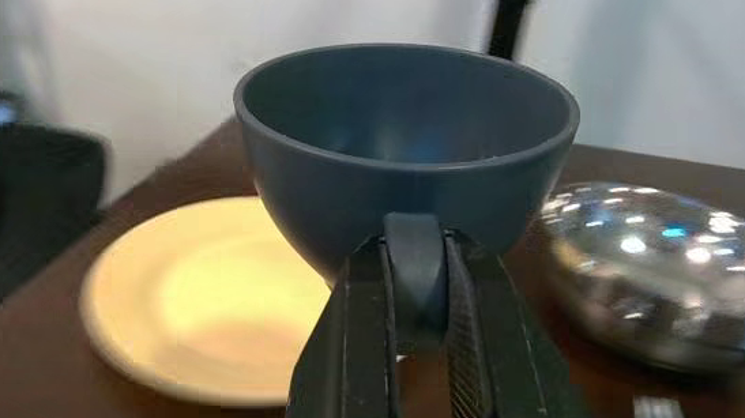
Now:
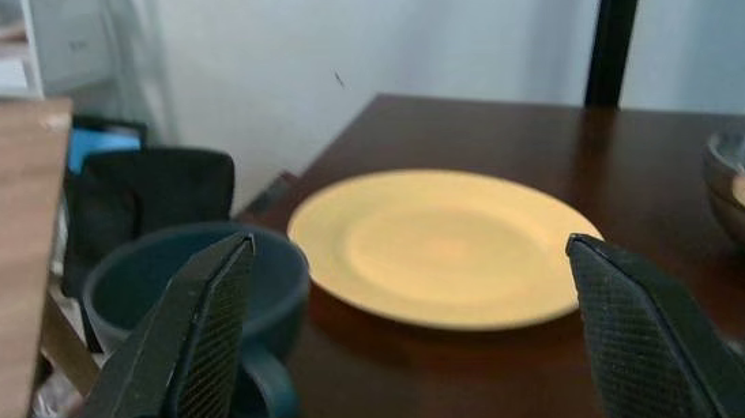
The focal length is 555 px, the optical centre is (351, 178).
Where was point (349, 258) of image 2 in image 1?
[160, 304]
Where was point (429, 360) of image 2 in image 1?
out of view
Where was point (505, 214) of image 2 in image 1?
hidden
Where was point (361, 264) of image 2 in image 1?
[172, 313]
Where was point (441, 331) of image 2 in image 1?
[235, 404]
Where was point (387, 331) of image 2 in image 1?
[174, 403]
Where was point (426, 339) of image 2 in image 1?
[215, 415]
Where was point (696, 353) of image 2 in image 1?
on the gripper
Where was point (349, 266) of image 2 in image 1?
[156, 315]
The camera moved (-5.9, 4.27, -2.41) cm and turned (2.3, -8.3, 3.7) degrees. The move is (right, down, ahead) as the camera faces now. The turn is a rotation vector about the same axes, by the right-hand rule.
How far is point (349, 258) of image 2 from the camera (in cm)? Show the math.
Match in image 1: (160, 304)
Lens distortion: small
Corrected for the turn = (160, 304) rotated by (-2.3, 8.3, -3.7) degrees = (254, 332)
Parallax in x = 254 - 349 = -95 px
Pixels from centre = 254 - 351 = -97 px
Depth = (focal length · move right - pixels from centre · move ahead) / parallax = (555 · (-5.9) - (-97) · (-2.41)) / (-95) = (-3274.5 - 233.77) / (-95) = -3508.27 / (-95) = 36.9 cm
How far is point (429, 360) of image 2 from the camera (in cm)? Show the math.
Match in image 1: out of view, so can't triangulate
Depth by eye ≈ 27.7 cm
